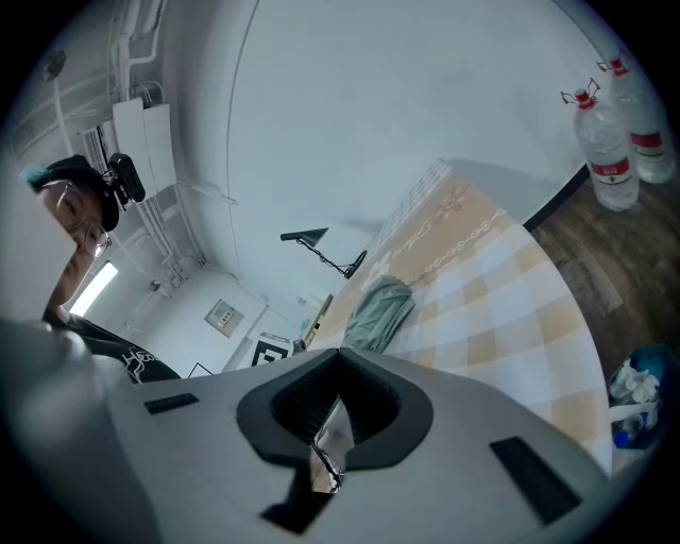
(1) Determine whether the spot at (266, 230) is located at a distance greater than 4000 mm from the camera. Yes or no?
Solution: no
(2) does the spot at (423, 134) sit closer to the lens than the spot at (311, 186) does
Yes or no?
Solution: yes
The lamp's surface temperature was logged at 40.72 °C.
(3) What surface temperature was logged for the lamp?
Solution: 40.72 °C
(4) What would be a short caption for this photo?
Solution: Fisheye gripper view of a white-walled room
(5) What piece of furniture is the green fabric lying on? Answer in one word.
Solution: Table
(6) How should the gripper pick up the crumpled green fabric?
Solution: Pinch a raised fold gently
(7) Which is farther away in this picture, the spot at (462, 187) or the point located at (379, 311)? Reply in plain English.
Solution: In this photo, of the spot at (462, 187) and the point located at (379, 311), the more distant one is the spot at (462, 187).
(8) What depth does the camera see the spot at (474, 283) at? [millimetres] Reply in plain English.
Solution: From the lens, the spot at (474, 283) is about 161 mm away.
